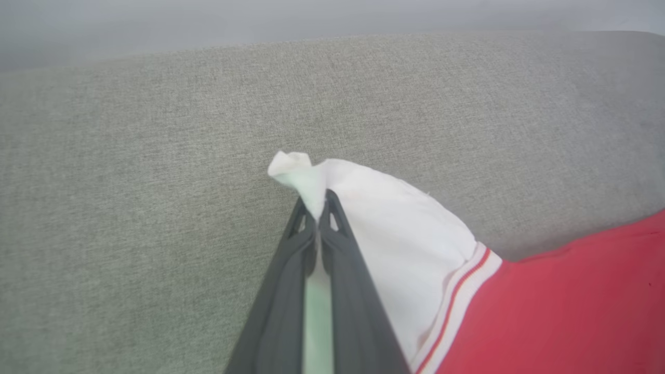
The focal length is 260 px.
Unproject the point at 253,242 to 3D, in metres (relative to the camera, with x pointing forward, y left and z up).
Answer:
(0.154, 0.047, -0.039)

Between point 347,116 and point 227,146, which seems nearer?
point 227,146

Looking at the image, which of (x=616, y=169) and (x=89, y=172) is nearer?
(x=89, y=172)

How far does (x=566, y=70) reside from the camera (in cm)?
25.8

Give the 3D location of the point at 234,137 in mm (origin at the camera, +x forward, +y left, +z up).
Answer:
(176, 67, 28)

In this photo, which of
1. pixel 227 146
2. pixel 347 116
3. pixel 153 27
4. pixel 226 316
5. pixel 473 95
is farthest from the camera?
pixel 153 27

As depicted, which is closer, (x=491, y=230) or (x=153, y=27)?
(x=491, y=230)

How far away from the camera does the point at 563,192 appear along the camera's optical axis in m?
0.203

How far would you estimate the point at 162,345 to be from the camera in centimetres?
13.1

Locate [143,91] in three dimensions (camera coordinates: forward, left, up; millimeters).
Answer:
(180, 135, 62)

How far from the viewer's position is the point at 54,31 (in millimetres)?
277

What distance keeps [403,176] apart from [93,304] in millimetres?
201

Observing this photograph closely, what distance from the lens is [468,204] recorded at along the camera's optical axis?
0.605 ft

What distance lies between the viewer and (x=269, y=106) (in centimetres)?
18.9

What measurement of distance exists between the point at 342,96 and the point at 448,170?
9.9 cm

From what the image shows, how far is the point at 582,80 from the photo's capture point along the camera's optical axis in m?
0.256

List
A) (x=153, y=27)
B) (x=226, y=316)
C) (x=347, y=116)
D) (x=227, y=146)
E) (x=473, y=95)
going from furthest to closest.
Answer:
(x=153, y=27)
(x=473, y=95)
(x=347, y=116)
(x=227, y=146)
(x=226, y=316)

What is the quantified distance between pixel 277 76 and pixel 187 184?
4.13 inches

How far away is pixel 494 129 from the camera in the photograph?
21.2 cm

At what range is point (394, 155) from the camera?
18.9cm

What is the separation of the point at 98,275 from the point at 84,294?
0.038ft

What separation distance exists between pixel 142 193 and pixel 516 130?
28.6 centimetres

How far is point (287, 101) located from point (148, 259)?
0.446 feet
